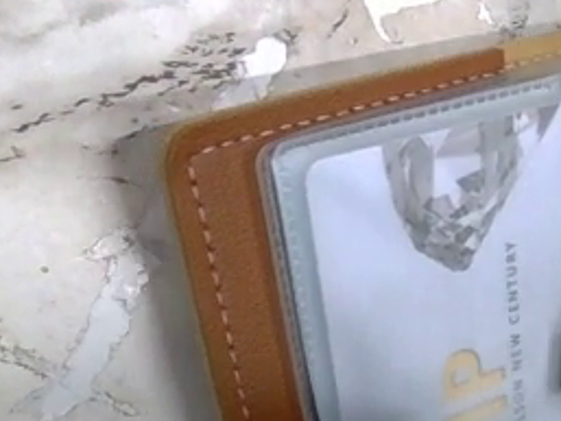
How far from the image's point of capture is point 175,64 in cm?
13.3

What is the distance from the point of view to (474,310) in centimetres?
14.7

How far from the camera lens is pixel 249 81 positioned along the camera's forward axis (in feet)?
0.451

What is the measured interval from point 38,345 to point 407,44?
0.069 meters

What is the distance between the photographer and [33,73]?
126mm

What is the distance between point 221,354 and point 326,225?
23 mm

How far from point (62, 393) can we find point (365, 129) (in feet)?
0.178

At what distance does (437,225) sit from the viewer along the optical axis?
0.141 metres

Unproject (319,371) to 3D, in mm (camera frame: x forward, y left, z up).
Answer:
(138, -6, -23)

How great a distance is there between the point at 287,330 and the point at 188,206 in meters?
0.022

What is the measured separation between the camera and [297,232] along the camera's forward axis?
5.23 inches

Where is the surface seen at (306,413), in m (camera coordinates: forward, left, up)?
(0.140, -0.004, -0.030)

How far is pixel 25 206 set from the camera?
5.01 inches

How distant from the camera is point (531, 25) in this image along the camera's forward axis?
0.514 ft

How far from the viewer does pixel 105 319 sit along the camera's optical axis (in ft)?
0.437

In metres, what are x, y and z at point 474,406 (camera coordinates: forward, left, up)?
(0.150, -0.032, -0.032)

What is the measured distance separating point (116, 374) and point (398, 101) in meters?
0.055
